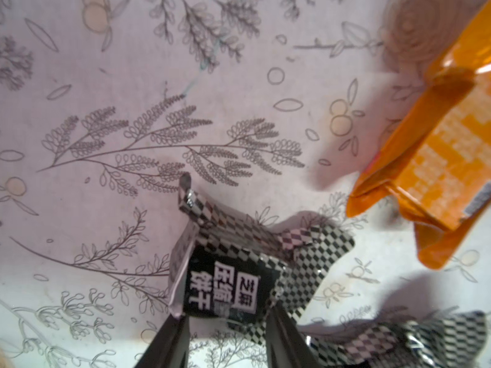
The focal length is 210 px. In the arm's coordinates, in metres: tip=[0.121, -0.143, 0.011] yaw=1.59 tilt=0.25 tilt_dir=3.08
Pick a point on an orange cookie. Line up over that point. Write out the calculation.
Orange cookie: pixel (453, 143)
Spot straight below the gripper: (230, 302)
Gap right in the picture ≈ 0.069 m
Gap up in the picture ≈ 0.070 m
Picture right, in the arm's axes = (cos(yaw), sin(yaw)) = (cos(1.59), sin(1.59)) = (-0.019, 1.000)
Picture up, in the arm's axes = (-sin(yaw), cos(yaw)) = (-1.000, -0.019)
Move = gap right * picture right + gap up * picture up = 0.069 * (-0.019, 1.000) + 0.070 * (-1.000, -0.019) = (-0.071, 0.068) m
Target = tip + move = (0.121, -0.143) + (-0.071, 0.068) = (0.050, -0.075) m
Length of the move = sqrt((-0.071)^2 + 0.068^2) = 0.098 m
Lined up already (within 0.02 m)? 0.098 >= 0.02, so no
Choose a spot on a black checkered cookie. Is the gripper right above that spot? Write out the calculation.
Black checkered cookie: pixel (223, 287)
Spot straight below the gripper: (230, 302)
Gap right in the picture ≈ -0.004 m
Gap up in the picture ≈ 0.024 m
Picture right, in the arm's axes = (cos(yaw), sin(yaw)) = (cos(1.59), sin(1.59)) = (-0.019, 1.000)
Picture up, in the arm's axes = (-sin(yaw), cos(yaw)) = (-1.000, -0.019)
Move = gap right * picture right + gap up * picture up = -0.004 * (-0.019, 1.000) + 0.024 * (-1.000, -0.019) = (-0.024, -0.004) m
Target = tip + move = (0.121, -0.143) + (-0.024, -0.004) = (0.097, -0.147) m
Length of the move = sqrt((-0.024)^2 + (-0.004)^2) = 0.024 m
Lined up (within 0.02 m)? 0.024 >= 0.02, so no
